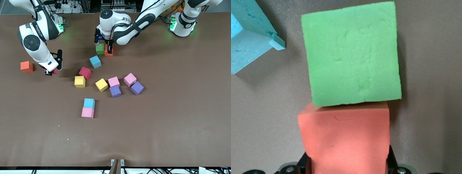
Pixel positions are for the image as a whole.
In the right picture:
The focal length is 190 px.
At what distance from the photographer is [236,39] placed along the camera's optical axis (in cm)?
12.7

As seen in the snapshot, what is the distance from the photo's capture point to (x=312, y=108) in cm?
12.9

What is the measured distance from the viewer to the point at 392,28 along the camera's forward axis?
110 millimetres

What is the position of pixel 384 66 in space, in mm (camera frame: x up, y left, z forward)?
(13, -24, 113)

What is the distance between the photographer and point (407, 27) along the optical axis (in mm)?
169

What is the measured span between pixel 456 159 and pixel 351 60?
160mm

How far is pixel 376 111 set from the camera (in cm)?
11.6

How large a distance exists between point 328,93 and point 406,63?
91 millimetres

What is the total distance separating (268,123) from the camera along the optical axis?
19.2 centimetres

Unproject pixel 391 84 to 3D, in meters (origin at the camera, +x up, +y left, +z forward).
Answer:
(0.002, -0.028, 0.114)

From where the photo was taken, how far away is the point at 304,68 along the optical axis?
18.2 centimetres

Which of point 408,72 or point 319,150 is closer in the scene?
point 319,150

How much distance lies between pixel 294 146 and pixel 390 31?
0.487 feet

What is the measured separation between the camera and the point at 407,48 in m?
0.171

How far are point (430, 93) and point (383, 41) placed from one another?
0.094 m

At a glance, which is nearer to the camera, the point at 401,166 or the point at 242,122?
the point at 401,166

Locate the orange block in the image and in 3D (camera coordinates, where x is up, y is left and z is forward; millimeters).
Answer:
[346,147], at (-40, 0, 122)

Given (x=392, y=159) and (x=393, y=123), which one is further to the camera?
(x=393, y=123)
